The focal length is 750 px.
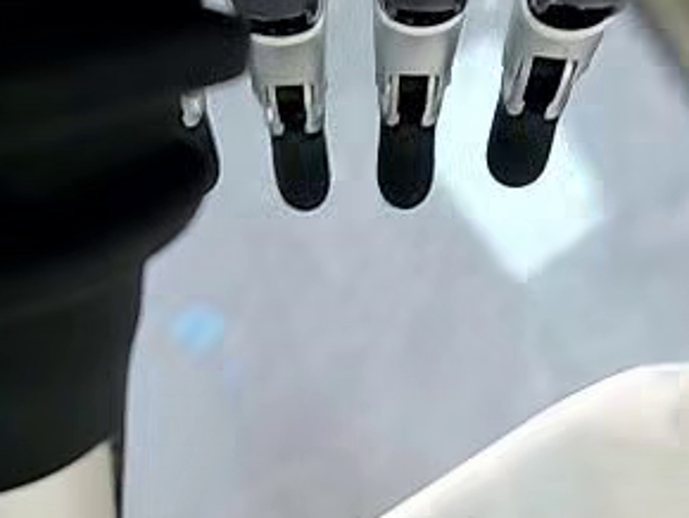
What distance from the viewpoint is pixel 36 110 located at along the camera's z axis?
52mm

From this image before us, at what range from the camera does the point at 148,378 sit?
0.436 meters

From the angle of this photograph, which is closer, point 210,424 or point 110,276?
point 110,276

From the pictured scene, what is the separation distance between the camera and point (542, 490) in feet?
0.644

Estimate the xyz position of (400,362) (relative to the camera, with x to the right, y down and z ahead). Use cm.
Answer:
(3.2, 6.0, 42.9)

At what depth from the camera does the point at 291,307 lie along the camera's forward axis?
0.441m

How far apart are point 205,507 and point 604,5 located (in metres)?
0.371

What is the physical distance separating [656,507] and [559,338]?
0.253 m

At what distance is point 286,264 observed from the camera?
447mm

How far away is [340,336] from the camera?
43.5 centimetres

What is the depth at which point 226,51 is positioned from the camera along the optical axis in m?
0.066

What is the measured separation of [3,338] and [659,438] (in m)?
0.155

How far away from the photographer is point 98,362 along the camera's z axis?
0.069 metres

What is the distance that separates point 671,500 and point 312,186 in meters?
0.113

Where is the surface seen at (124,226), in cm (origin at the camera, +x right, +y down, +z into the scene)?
(-1.8, -0.2, 6.1)

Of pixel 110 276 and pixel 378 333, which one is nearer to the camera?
pixel 110 276

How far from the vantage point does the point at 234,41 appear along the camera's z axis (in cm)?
6.7

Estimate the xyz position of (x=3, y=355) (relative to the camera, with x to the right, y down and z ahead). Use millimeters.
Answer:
(-28, 8, 60)
